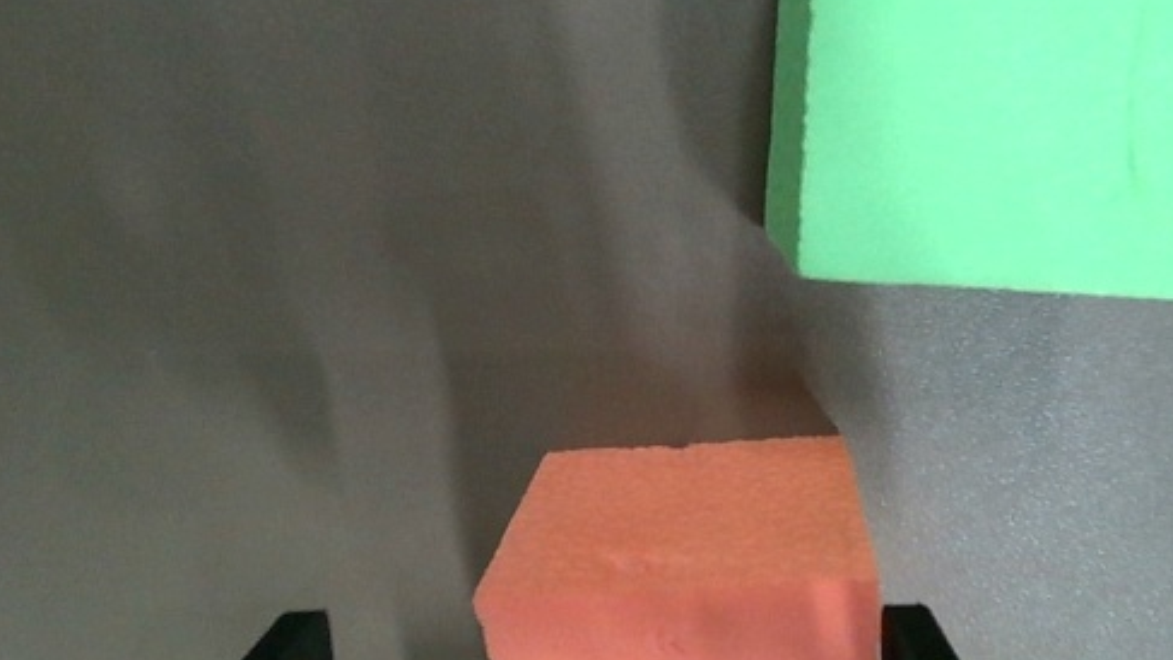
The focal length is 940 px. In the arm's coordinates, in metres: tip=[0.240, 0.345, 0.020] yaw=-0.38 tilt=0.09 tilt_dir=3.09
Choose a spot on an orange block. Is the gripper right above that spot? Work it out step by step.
Orange block: pixel (678, 598)
Spot straight below the gripper: (608, 622)
Offset right in the image ~ 0.016 m
Offset up in the image ~ 0.020 m
Image right, in the arm's axes = (cos(yaw), sin(yaw)) = (cos(-0.38), sin(-0.38)) = (0.929, -0.371)
Image up, in the arm's axes = (-sin(yaw), cos(yaw)) = (0.371, 0.929)
Move = offset right * image right + offset up * image up = 0.016 * (0.929, -0.371) + 0.020 * (0.371, 0.929) = (0.022, 0.013) m
Goal = tip + move = (0.240, 0.345) + (0.022, 0.013) = (0.262, 0.358) m
Length of the move = sqrt(0.022**2 + 0.013**2) = 0.026 m
Lined up (within 0.02 m)? 0.026 >= 0.02, so no
